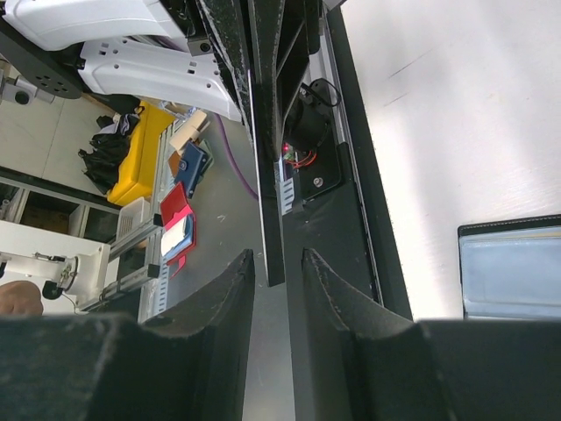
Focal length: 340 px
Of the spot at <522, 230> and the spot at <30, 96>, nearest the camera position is the spot at <522, 230>.
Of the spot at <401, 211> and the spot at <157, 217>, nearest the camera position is the spot at <401, 211>.
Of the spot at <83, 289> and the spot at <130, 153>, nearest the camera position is the spot at <83, 289>.
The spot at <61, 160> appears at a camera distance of 237.8 centimeters.
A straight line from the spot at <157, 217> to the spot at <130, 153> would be 183.3 centimeters long.
